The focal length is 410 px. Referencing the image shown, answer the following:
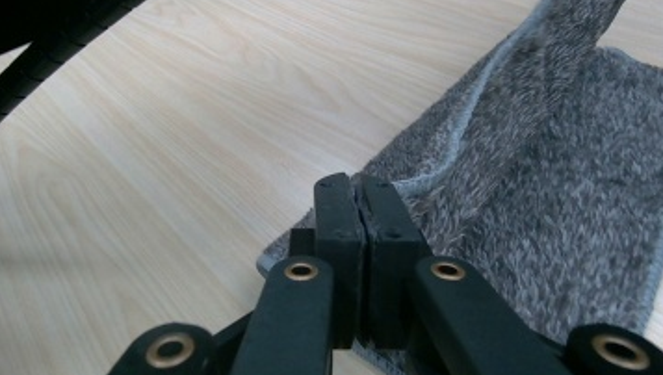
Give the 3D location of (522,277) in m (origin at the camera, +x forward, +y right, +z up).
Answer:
(0.187, 0.087, -0.041)

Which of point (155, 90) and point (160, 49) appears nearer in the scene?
point (155, 90)

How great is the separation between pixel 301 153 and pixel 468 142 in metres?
0.10

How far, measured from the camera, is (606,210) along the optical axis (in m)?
0.21

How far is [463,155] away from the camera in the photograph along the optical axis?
20.0cm

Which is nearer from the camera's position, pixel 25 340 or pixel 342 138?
pixel 25 340

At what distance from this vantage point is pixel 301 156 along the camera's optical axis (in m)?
0.25

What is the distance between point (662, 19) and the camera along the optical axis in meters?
0.33

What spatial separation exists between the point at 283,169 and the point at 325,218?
159 millimetres

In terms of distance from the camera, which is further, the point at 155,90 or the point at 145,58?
the point at 145,58

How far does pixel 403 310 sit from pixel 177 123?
24.2 centimetres

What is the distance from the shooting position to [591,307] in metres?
0.18

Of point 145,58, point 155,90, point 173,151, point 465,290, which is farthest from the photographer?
point 145,58

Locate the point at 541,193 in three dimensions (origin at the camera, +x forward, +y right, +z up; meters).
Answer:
(0.215, 0.110, -0.003)

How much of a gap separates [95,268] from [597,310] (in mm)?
237

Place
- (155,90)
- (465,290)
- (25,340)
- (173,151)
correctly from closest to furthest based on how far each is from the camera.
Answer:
(465,290) < (25,340) < (173,151) < (155,90)

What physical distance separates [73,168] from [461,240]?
0.790 feet

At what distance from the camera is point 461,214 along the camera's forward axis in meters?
0.20

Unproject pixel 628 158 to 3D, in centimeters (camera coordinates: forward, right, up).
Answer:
(22.7, 16.4, 1.6)

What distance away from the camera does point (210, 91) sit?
0.983 feet

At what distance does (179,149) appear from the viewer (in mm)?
260

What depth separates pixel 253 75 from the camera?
309 millimetres

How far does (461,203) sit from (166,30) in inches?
12.42
